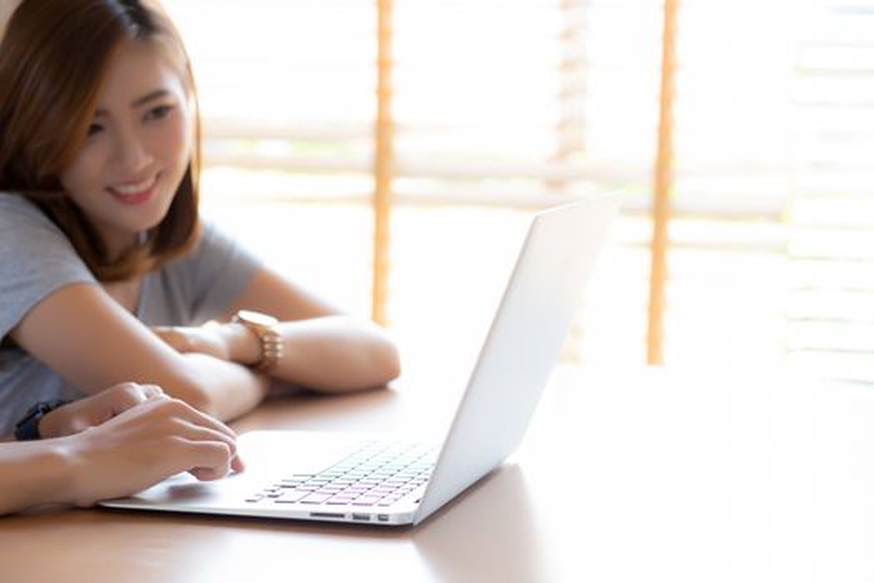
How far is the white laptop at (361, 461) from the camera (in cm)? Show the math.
Edges: (143, 510), (615, 198)
True size ~ 39.3 cm
Size in pixels = sqrt((615 - 143)**2 + (510 - 198)**2) = 566 px
Focal length ~ 2300 px
Distance from the camera = focal length * true size / size in pixels = 2300 * 39.3 / 566 = 159.7 cm
